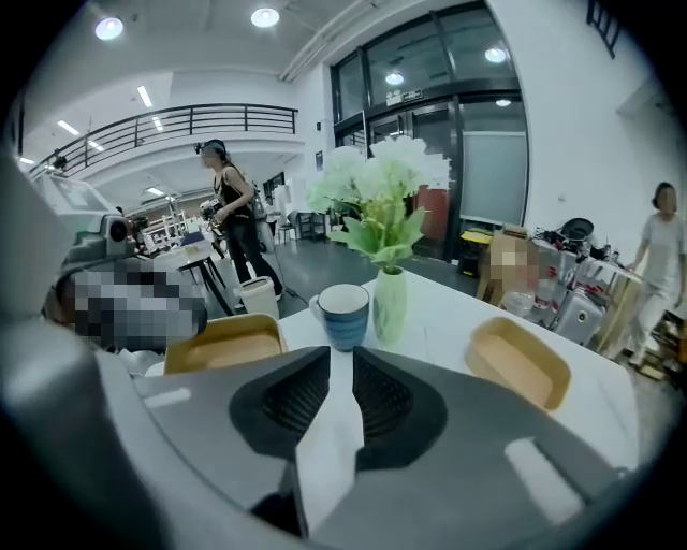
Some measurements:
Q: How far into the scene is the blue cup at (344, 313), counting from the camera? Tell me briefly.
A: Looks like 20 centimetres.
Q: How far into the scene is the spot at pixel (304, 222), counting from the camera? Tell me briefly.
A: Looks like 424 centimetres.
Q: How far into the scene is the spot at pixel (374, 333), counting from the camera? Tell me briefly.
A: Looks like 28 centimetres.
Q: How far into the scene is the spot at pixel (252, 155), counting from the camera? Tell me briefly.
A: Looks like 326 centimetres.
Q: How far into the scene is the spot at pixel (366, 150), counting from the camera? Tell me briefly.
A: Looks like 276 centimetres.
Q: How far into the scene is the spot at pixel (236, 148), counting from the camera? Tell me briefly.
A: Looks like 277 centimetres.
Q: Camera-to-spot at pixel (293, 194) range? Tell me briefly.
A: It's about 407 centimetres away.
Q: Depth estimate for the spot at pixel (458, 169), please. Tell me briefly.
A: The spot at pixel (458, 169) sits about 181 centimetres away.
